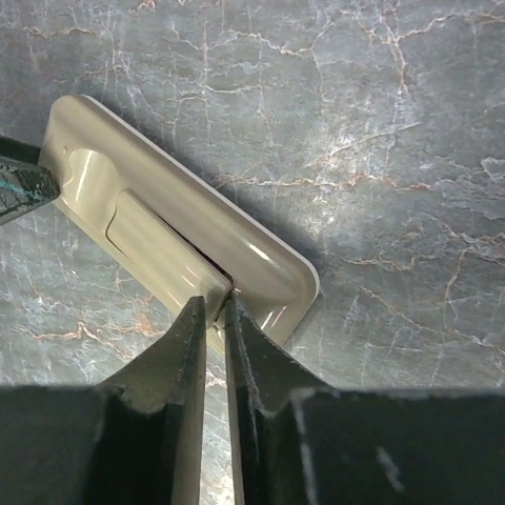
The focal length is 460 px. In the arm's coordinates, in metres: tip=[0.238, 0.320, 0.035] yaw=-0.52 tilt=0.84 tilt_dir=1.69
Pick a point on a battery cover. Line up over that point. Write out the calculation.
Battery cover: at (157, 244)
Going straight down, the gripper lands at: (256, 283)
Offset right in the image ~ -0.027 m
Offset up in the image ~ 0.015 m
Image right, in the arm's axes = (cos(yaw), sin(yaw)) = (cos(-0.52), sin(-0.52)) = (0.868, -0.497)
Image up, in the arm's axes = (-sin(yaw), cos(yaw)) = (0.497, 0.868)
Move = offset right * image right + offset up * image up = -0.027 * (0.868, -0.497) + 0.015 * (0.497, 0.868) = (-0.016, 0.026) m
New position = tip + move = (0.238, 0.320) + (-0.016, 0.026) = (0.222, 0.346) m
Length of the move = sqrt((-0.016)**2 + 0.026**2) = 0.031 m
Already lined up (within 0.02 m)? 0.031 >= 0.02, so no
